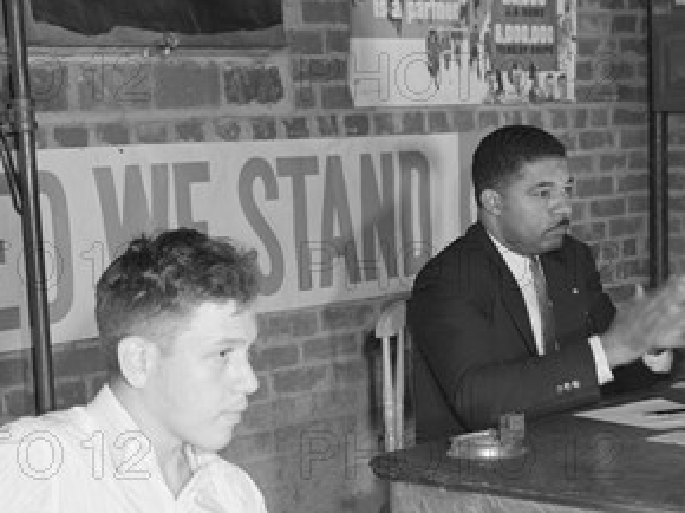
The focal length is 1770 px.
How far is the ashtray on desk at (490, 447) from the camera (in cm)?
345.7
